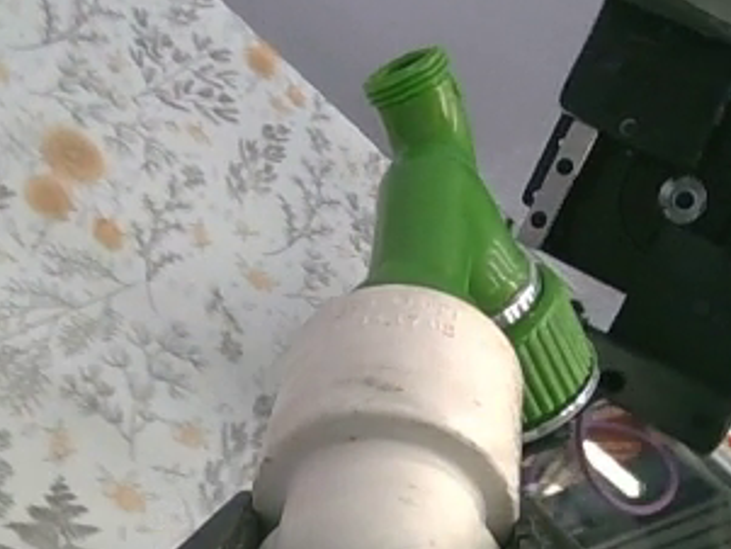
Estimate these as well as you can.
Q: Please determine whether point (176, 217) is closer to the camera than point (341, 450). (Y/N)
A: N
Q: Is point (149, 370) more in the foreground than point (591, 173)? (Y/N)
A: N
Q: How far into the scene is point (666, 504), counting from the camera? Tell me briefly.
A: Maybe 83.7 centimetres.
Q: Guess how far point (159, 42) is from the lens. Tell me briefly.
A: The camera is 70.1 centimetres from point (159, 42).
